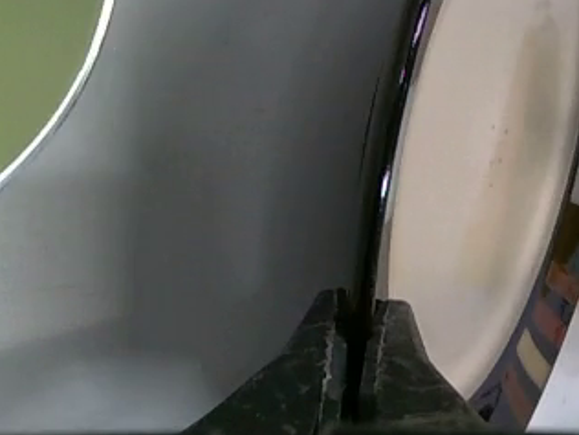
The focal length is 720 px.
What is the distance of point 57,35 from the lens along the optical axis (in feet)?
0.355

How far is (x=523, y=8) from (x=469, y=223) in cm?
6.6

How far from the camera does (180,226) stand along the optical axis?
0.538ft

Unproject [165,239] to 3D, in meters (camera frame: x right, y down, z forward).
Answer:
(-0.026, 0.005, 0.162)

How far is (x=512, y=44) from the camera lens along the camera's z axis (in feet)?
0.688

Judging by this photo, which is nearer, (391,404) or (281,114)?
(391,404)

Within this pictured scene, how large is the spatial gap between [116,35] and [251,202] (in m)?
0.050

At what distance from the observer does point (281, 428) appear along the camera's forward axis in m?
0.080

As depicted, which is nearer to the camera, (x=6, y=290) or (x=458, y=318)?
(x=6, y=290)

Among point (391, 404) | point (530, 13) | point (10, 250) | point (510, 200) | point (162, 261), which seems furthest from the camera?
point (510, 200)

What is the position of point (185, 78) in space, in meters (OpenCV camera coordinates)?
(-0.022, -0.030, 0.160)

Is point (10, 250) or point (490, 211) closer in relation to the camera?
point (10, 250)

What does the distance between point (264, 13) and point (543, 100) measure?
0.371 ft

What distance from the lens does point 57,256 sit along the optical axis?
14.5 centimetres

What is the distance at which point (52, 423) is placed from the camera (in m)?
0.149

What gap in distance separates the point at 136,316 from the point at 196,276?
0.017 metres

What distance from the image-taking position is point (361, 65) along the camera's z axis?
19.8 centimetres

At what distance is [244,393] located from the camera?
0.094 meters

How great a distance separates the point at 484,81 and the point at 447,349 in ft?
0.270

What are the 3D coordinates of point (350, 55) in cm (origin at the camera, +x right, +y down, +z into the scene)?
(1.7, -4.3, 19.5)

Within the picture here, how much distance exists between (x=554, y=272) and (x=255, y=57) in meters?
0.161

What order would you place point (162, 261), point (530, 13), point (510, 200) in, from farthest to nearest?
1. point (510, 200)
2. point (530, 13)
3. point (162, 261)

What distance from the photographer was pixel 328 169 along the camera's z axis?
0.195m
